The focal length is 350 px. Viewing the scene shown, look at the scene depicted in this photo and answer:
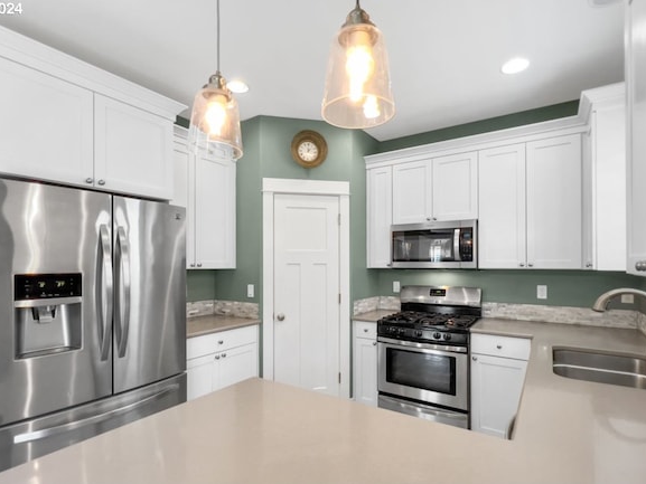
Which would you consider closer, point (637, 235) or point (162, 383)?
point (637, 235)

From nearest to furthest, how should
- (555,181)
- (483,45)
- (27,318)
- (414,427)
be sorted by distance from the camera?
(414,427) → (27,318) → (483,45) → (555,181)

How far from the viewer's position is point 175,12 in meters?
1.84

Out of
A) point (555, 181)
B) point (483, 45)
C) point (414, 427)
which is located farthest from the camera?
point (555, 181)

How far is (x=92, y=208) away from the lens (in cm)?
198

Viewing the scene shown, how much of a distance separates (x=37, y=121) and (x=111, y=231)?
2.17 ft

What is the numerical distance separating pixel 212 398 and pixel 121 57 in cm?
218

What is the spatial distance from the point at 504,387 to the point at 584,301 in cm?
101

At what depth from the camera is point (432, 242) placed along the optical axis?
126 inches

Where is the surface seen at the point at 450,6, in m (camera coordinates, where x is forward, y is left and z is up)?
(1.79, -0.65, 1.20)

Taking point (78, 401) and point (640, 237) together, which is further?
point (78, 401)

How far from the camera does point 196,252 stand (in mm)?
2996

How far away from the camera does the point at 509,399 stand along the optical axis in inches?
101

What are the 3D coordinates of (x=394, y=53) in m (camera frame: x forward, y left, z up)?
(2.22, -0.45, 1.19)

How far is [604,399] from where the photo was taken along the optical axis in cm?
126

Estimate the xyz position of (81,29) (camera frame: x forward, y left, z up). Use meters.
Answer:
(1.97, 1.33, 1.17)

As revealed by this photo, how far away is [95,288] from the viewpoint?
1.97 metres

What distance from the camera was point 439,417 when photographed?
9.20ft

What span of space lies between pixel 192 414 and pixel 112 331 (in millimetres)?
1198

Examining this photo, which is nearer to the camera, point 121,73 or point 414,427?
point 414,427

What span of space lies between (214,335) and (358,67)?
92.0 inches

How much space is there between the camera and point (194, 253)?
2.97 m

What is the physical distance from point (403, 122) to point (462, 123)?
578 millimetres
